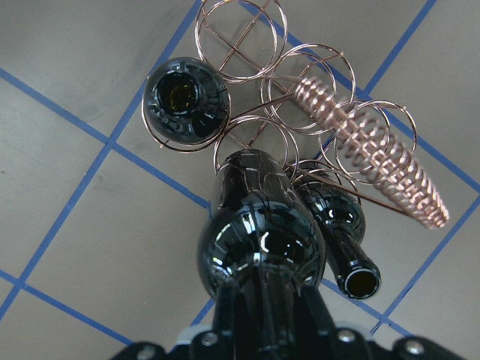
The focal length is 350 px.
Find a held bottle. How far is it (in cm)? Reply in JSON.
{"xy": [259, 240], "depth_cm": 16.9}
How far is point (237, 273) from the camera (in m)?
0.161
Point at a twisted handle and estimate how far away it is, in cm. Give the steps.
Location: (374, 150)
Edge pixels: (357, 167), (393, 133)
Size in pixels = sqrt((393 - 357)^2 + (167 - 133)^2) = 50 px
Real size ≈ 2.0 cm
Depth = focal length * real size / size in pixels = 350 * 2.0 / 50 = 14.0 cm
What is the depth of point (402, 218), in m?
0.499
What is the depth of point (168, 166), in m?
0.461
